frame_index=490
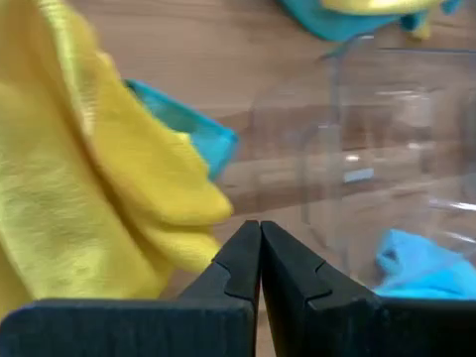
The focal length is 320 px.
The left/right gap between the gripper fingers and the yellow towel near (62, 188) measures 9 cm to the left.
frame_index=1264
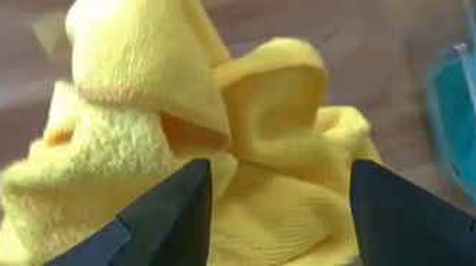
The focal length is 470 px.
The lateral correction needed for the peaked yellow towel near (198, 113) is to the left.
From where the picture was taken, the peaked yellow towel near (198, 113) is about 17 cm away.
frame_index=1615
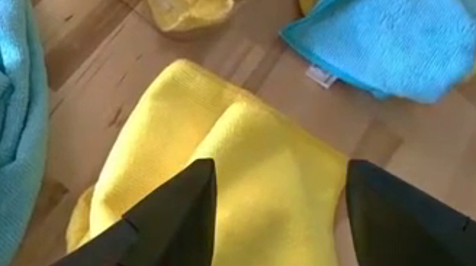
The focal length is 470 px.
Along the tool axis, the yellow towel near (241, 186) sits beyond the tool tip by 14 cm.
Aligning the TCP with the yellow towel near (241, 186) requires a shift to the left.
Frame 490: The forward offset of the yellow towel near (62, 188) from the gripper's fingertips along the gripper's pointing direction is 3 cm.
